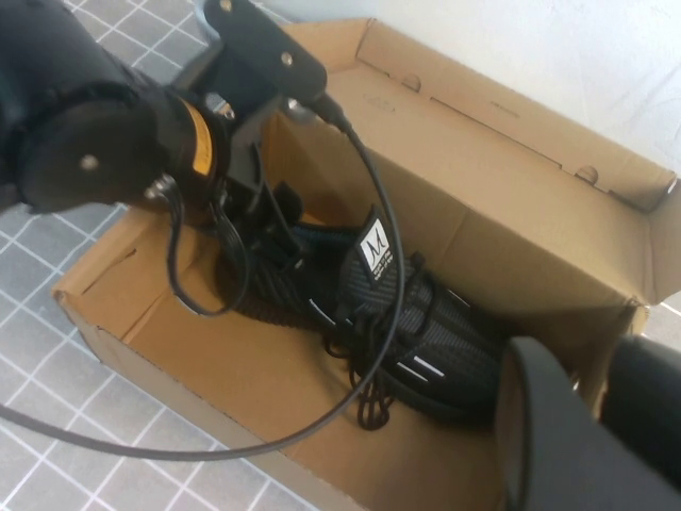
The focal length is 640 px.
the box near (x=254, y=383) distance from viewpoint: 50 centimeters
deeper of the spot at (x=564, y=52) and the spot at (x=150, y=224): The spot at (x=564, y=52)
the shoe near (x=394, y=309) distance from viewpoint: 46 centimeters
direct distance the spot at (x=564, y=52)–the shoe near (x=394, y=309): 28 centimeters
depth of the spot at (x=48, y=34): 22 centimeters
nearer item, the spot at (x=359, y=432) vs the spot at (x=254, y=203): The spot at (x=254, y=203)
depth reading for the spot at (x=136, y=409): 48 centimeters
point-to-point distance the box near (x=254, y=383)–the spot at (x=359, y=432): 9 centimeters
